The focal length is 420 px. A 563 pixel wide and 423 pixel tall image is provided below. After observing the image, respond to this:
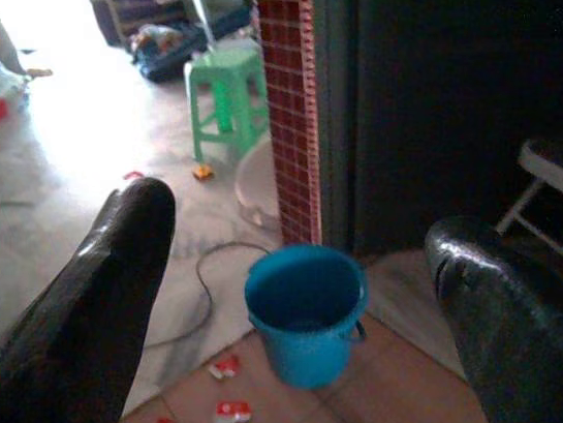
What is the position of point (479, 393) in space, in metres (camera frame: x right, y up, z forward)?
(0.037, -0.034, 0.079)

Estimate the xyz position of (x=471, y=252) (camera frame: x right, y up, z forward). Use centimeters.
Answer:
(3.8, -0.8, 8.6)

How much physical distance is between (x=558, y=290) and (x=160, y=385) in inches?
40.51

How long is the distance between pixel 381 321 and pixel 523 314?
1.05m

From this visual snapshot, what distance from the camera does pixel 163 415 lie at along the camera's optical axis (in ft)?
2.97

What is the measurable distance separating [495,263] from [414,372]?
3.177ft

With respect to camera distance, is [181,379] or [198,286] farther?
[198,286]

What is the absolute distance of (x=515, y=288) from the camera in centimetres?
7.2

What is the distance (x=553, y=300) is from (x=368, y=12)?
0.93 metres

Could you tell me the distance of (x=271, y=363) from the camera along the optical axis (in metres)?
0.94

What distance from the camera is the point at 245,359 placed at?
100.3cm

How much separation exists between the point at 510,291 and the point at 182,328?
43.41 inches

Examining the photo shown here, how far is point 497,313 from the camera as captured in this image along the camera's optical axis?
0.246 ft

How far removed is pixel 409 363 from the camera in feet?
3.16

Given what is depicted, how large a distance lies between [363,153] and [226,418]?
2.271ft

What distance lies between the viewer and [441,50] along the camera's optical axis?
943mm

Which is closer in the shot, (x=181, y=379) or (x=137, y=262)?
(x=137, y=262)

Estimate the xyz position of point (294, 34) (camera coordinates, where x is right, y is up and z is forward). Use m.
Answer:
(0.027, 0.371, 0.892)

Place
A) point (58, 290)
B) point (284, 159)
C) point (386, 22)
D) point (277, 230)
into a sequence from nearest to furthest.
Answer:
1. point (58, 290)
2. point (386, 22)
3. point (284, 159)
4. point (277, 230)

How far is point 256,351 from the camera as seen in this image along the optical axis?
101.9cm

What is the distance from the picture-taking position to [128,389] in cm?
7.8

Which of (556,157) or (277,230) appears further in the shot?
(277,230)

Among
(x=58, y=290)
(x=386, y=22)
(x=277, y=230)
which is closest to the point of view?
(x=58, y=290)
